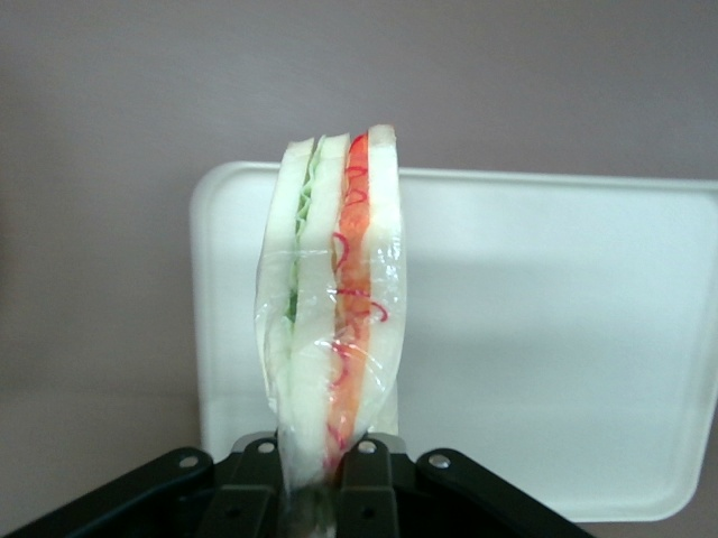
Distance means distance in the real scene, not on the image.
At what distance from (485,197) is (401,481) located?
0.220 meters

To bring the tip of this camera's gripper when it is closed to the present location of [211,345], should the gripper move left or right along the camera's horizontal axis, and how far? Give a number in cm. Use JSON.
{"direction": "left", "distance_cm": 9.2}

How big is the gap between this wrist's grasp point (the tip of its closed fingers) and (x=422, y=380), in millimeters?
163

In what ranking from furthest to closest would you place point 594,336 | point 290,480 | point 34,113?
point 594,336
point 34,113
point 290,480

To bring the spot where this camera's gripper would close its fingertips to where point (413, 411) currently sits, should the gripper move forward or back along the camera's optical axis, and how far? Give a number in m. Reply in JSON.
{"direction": "forward", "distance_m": 0.156}

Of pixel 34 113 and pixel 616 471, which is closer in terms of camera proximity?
pixel 34 113

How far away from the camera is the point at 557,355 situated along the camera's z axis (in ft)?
1.042

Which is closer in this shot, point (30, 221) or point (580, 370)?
point (30, 221)

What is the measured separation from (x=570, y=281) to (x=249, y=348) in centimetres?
23.0

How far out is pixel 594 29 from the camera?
275mm

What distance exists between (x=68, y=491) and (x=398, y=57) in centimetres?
38.4

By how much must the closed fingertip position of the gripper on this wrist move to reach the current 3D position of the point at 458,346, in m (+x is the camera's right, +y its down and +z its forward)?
(0.081, -0.001, 0.148)

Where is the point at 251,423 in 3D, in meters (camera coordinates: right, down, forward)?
(-0.080, 0.108, 0.314)

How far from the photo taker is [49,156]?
0.271 metres

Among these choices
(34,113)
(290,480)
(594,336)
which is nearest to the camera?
(290,480)

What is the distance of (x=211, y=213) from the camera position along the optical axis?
281 millimetres

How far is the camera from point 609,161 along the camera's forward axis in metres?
0.292

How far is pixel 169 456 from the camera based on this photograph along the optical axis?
0.110 meters

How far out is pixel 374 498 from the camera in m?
0.091

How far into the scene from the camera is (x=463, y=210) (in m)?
0.291

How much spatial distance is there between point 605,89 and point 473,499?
0.942ft

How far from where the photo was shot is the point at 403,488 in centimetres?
10.8

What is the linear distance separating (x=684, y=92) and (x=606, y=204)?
86mm

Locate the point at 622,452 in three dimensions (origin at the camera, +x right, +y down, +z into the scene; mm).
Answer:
(204, 139, 339)

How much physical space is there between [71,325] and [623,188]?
388 millimetres

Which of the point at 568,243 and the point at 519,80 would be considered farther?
the point at 568,243

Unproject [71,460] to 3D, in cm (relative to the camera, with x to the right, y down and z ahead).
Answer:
(-21.2, 13.5, 31.5)
